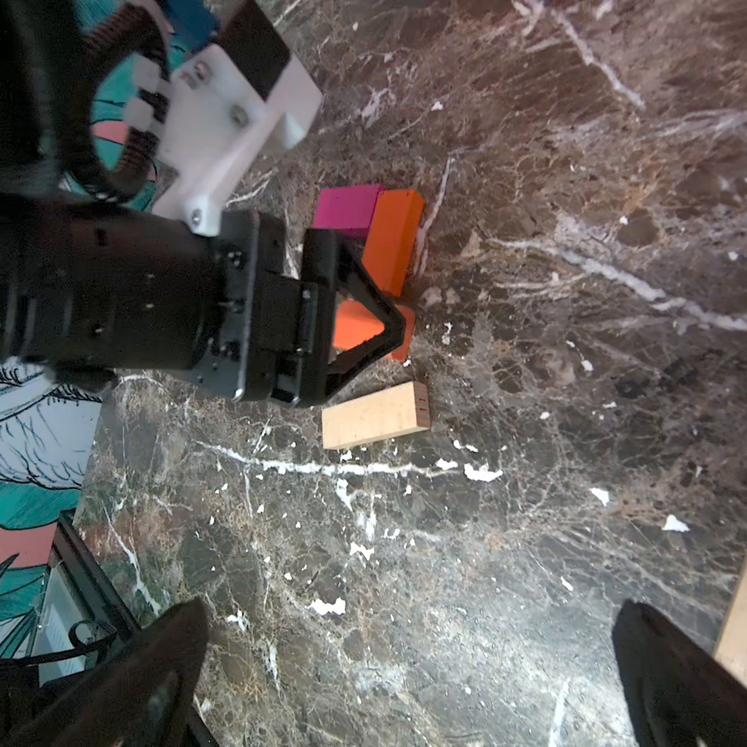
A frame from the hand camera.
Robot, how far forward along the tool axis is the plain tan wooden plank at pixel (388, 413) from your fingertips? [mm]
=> 148
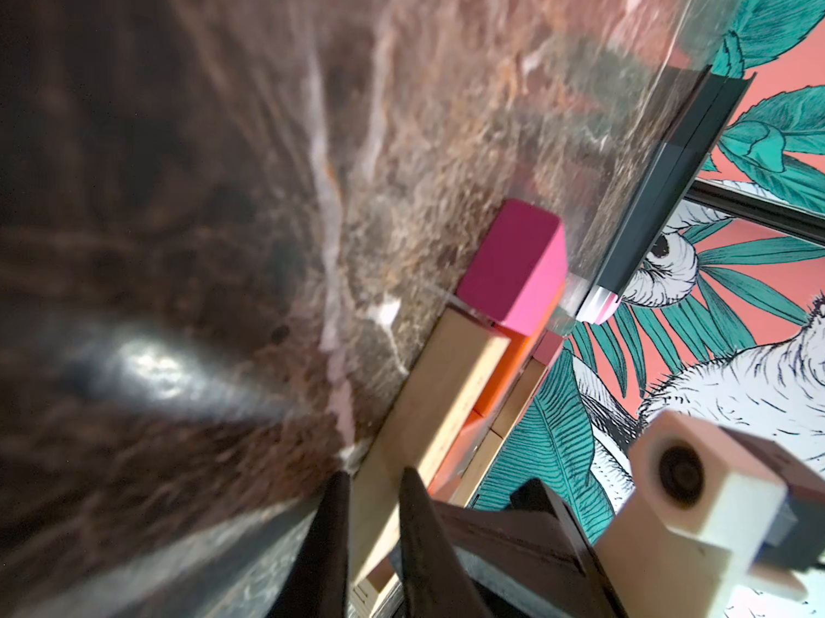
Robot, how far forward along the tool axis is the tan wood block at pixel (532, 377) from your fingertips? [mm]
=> 209
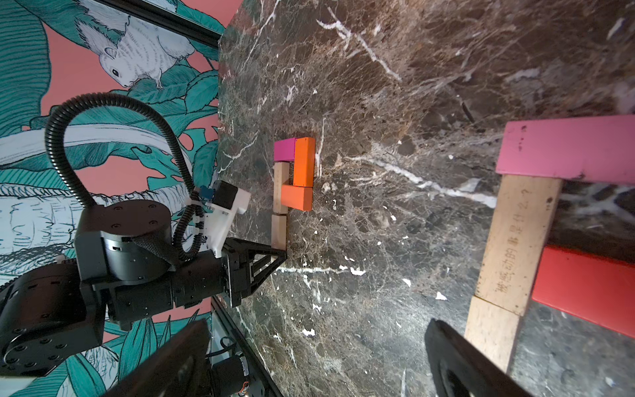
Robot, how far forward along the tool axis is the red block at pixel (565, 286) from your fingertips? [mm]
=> 24
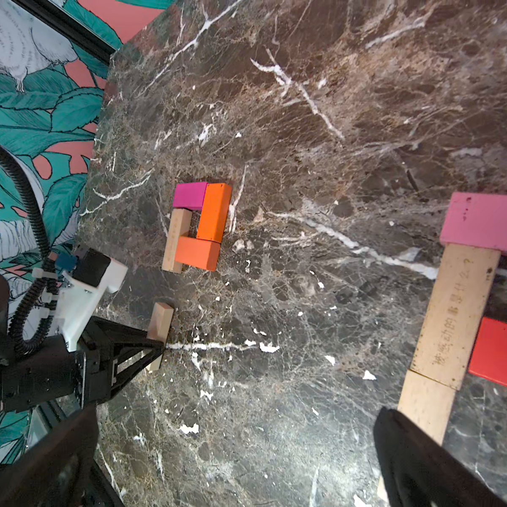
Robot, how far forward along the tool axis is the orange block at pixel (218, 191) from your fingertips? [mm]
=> 251
